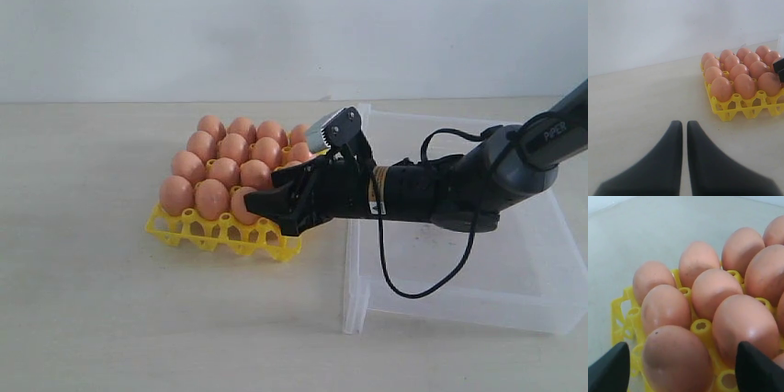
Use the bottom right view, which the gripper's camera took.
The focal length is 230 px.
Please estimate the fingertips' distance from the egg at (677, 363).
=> 0.7 cm, roughly.
